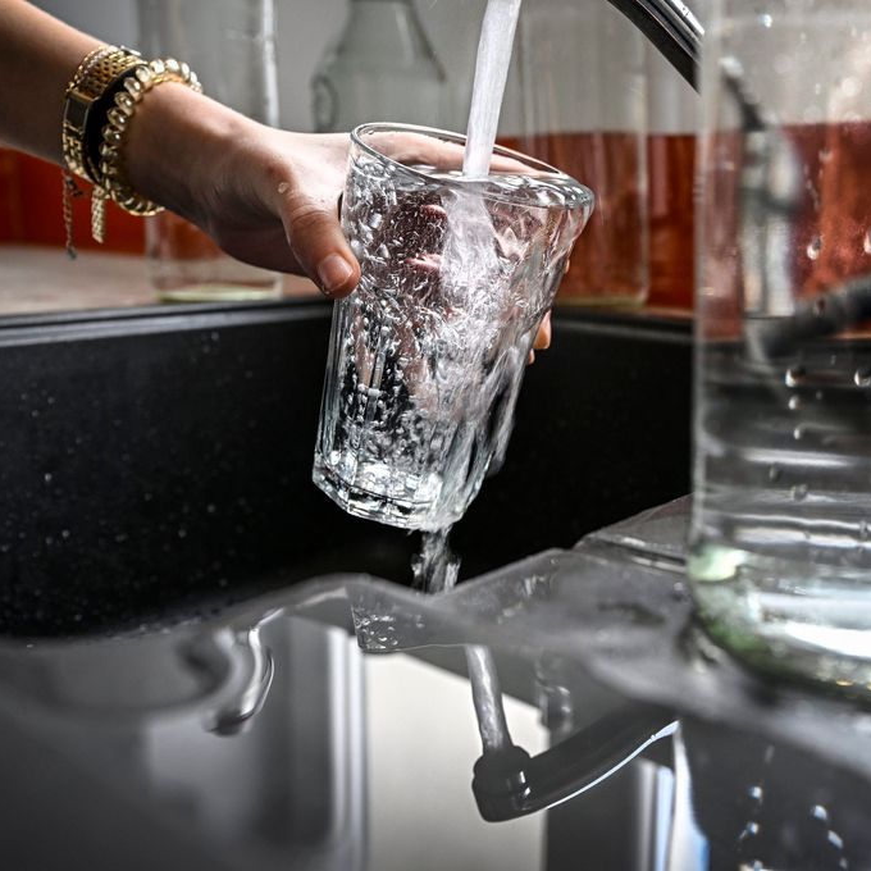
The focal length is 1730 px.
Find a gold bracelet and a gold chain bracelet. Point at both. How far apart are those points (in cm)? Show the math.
Gold bracelet: at (77, 128), depth ≈ 63.3 cm
Gold chain bracelet: at (106, 130), depth ≈ 62.9 cm
Difference across the image ≈ 1.2 cm
Depth difference = 63.3 - 62.9 = 0.4 cm
Distance = √(difference across the image² + depth difference²) = √(1.2² + 0.4²) = 1.3 cm
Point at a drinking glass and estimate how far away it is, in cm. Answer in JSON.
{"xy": [434, 318], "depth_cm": 48.2}
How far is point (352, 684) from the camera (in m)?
0.353
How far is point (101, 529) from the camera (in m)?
0.697
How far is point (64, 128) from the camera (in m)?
0.635
